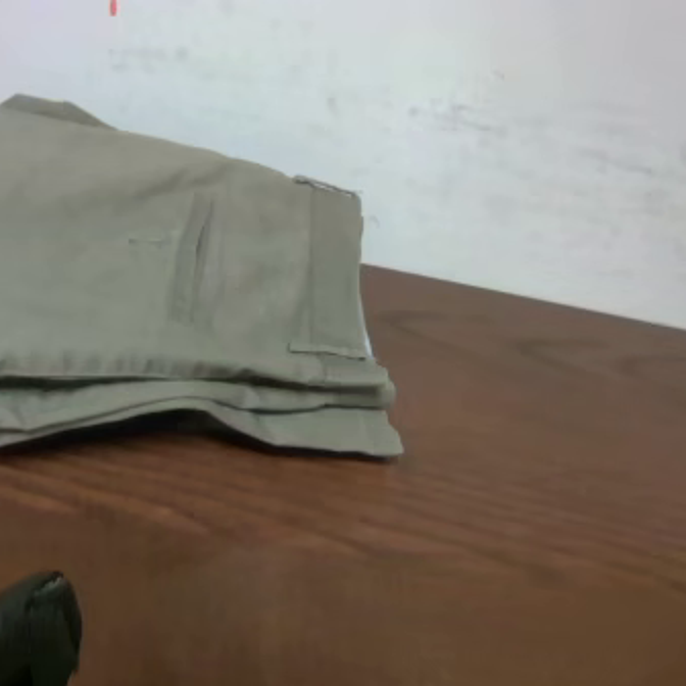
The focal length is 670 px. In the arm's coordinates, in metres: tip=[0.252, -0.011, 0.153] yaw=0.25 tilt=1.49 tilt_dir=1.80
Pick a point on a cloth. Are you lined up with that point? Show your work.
Cloth: at (107, 278)
Spot straight below the gripper: below the image
Gap right in the image ≈ -0.134 m
Gap up in the image ≈ 0.263 m
Image right, in the arm's axes = (cos(yaw), sin(yaw)) = (cos(0.25), sin(0.25)) = (0.969, 0.247)
Image up, in the arm's axes = (-sin(yaw), cos(yaw)) = (-0.247, 0.969)
Move = gap right · image right + gap up · image up = -0.134 · (0.969, 0.247) + 0.263 · (-0.247, 0.969) = (-0.195, 0.222) m
Goal = tip + move = (0.252, -0.011) + (-0.195, 0.222) = (0.057, 0.211) m
Distance to move = √((-0.195)² + 0.222²) = 0.295 m
Lined up (within 0.02 m)? 0.295 ≥ 0.02, so no
